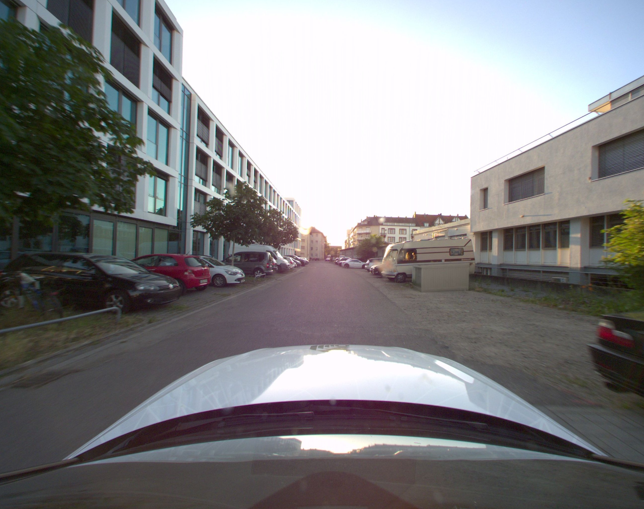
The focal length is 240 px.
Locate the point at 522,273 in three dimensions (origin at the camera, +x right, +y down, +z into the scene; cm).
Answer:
(1563, 147, 1847)

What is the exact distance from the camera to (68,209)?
14.9 ft

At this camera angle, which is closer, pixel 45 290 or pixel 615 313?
pixel 615 313

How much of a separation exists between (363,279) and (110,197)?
1361cm

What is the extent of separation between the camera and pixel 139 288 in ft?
20.3

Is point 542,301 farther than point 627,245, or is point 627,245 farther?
point 542,301

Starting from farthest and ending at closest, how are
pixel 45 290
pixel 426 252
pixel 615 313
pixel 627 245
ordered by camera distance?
pixel 426 252 > pixel 627 245 > pixel 45 290 > pixel 615 313

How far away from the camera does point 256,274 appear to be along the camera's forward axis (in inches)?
650

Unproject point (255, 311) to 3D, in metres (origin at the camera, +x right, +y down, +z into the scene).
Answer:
(-1.90, 1.60, 6.95)

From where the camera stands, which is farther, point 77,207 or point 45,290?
point 45,290

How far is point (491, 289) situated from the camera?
11250mm

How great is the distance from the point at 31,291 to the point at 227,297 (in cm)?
479

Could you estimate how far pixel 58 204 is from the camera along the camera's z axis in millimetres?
4333

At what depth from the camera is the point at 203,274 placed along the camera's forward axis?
963 centimetres

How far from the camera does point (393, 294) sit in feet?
33.1

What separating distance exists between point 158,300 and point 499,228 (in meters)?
21.1

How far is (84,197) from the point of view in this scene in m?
4.12

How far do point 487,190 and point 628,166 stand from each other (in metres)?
8.69

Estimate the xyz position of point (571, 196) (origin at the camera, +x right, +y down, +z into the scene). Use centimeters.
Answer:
(1347, -309, 1272)

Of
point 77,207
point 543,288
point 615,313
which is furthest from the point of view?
point 543,288

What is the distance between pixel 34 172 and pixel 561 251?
2132cm

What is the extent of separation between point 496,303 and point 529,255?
1142 centimetres

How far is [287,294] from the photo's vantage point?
1000 cm
